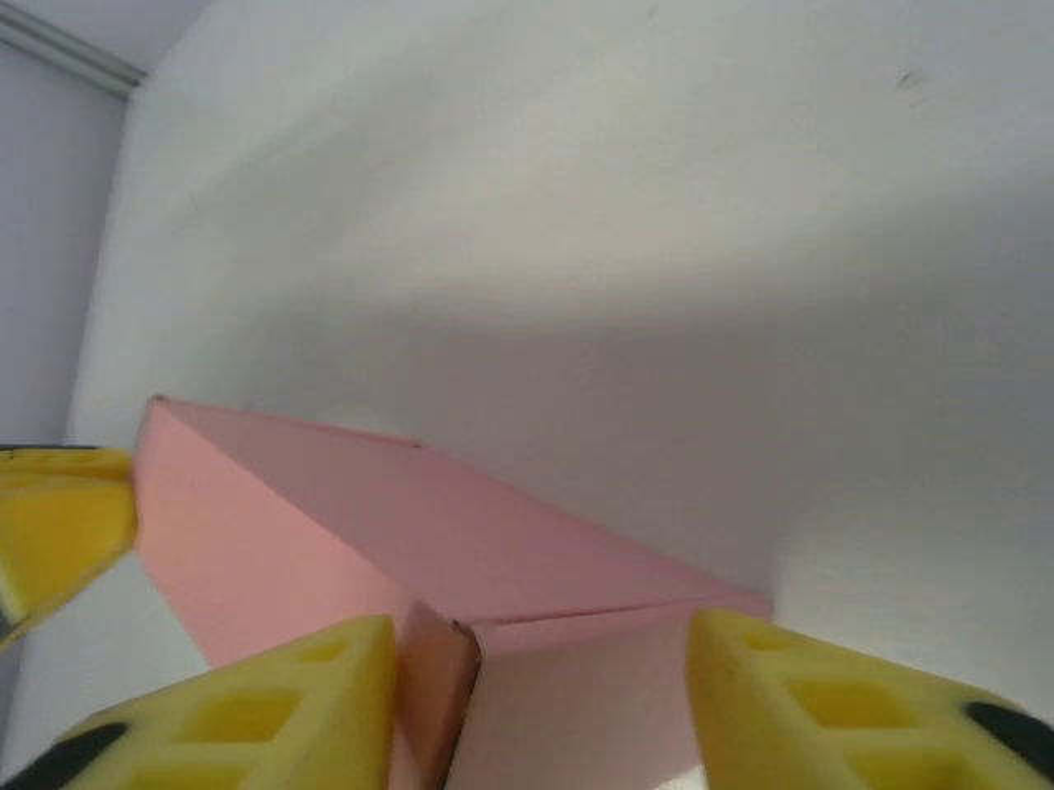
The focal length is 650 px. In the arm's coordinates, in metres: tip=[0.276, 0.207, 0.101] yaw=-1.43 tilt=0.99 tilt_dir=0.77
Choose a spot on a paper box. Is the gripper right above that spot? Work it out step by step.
Paper box: pixel (284, 527)
Going straight down, the gripper lands at: (537, 639)
Offset right in the picture ≈ -0.056 m
Offset up in the picture ≈ 0.018 m
Picture right, in the arm's axes = (cos(yaw), sin(yaw)) = (cos(-1.43), sin(-1.43)) = (0.140, -0.990)
Picture up, in the arm's axes = (-sin(yaw), cos(yaw)) = (0.990, 0.140)
Move = offset right * picture right + offset up * picture up = -0.056 * (0.140, -0.990) + 0.018 * (0.990, 0.140) = (0.010, 0.058) m
Goal = tip + move = (0.276, 0.207) + (0.010, 0.058) = (0.286, 0.265) m
Distance to move = sqrt(0.010^2 + 0.058^2) = 0.059 m
Lined up (within 0.02 m)? 0.059 >= 0.02, so no
